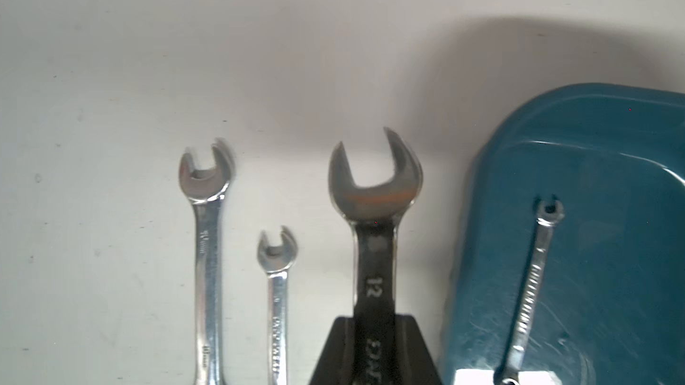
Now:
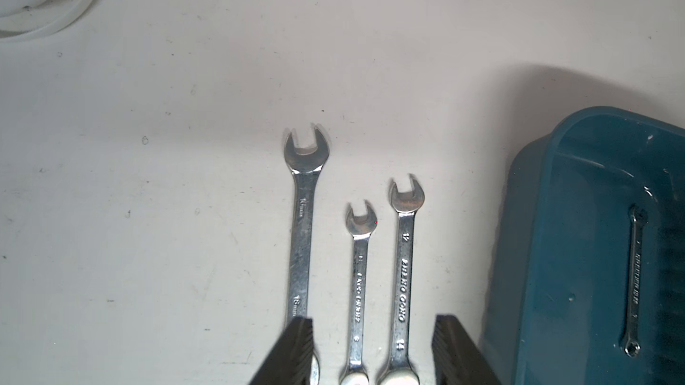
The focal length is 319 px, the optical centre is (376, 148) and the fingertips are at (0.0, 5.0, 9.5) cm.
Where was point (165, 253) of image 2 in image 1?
[70, 298]
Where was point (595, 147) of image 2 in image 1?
[591, 131]
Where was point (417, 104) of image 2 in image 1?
[341, 95]
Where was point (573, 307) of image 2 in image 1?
[567, 351]
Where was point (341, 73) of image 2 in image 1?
[244, 69]
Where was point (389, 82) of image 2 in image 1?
[304, 71]
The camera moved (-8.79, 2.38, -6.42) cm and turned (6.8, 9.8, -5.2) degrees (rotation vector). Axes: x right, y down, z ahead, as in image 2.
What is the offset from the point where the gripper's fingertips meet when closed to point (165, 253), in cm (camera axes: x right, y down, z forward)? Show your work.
In image 1: (70, 298)
Lens distortion: small
Without the rotation = (70, 298) rotated by (-6.8, -9.8, 5.2) degrees = (-107, 349)
Parallax in x = -107 - 165 = -272 px
Pixels from centre = -107 - 376 = -483 px
Depth = (focal length · move right - pixels from centre · move ahead) / parallax = (319 · (-8.79) - (-483) · (-6.42)) / (-272) = (-2804.01 - 3100.86) / (-272) = -5904.87 / (-272) = 21.7 cm
Right of the camera ≈ -14.4 cm
Down from the camera ≈ 6.7 cm
Offset = (right, down, depth) - fingertips = (-14.4, 6.7, 21.7) - (0.0, 5.0, 9.5) = (-14.4, 1.7, 12.2) cm
Would closing now pinch that exact spot? no
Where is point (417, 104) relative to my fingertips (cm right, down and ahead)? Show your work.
In image 1: (341, 95)
Lens distortion: small
Without the rotation = (341, 95) rotated by (-6.8, -9.8, 5.2) degrees = (288, 127)
Parallax in x = 288 - 417 = -129 px
Pixels from centre = 288 - 376 = -88 px
Depth = (focal length · move right - pixels from centre · move ahead) / parallax = (319 · (-8.79) - (-88) · (-6.42)) / (-129) = (-2804.01 - 564.96) / (-129) = -3368.97 / (-129) = 26.1 cm
Right of the camera ≈ 3.3 cm
Down from the camera ≈ -3.4 cm
Offset = (right, down, depth) - fingertips = (3.3, -3.4, 26.1) - (0.0, 5.0, 9.5) = (3.3, -8.4, 16.6) cm
Would closing now pinch that exact spot? no
